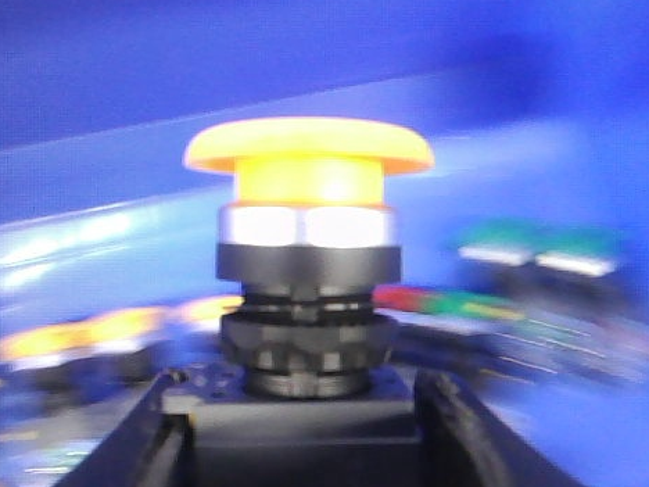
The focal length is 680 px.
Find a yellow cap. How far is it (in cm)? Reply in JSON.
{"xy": [284, 160], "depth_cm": 9.5}
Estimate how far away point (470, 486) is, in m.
0.082
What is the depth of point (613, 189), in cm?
33.8
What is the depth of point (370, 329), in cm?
9.8
